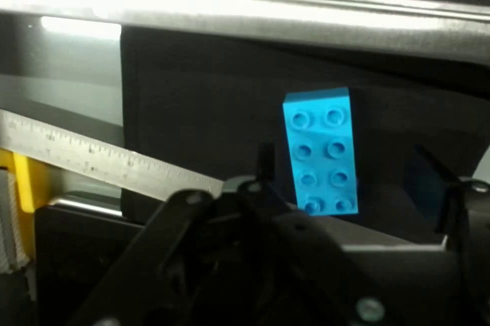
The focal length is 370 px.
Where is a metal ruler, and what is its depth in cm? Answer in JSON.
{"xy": [80, 152], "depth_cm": 23.0}
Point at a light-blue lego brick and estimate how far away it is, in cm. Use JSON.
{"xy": [324, 160], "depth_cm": 19.6}
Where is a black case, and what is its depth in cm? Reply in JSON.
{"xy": [196, 92], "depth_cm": 21.5}
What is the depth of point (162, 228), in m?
0.106
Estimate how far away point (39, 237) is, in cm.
24.9
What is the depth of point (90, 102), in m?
0.241
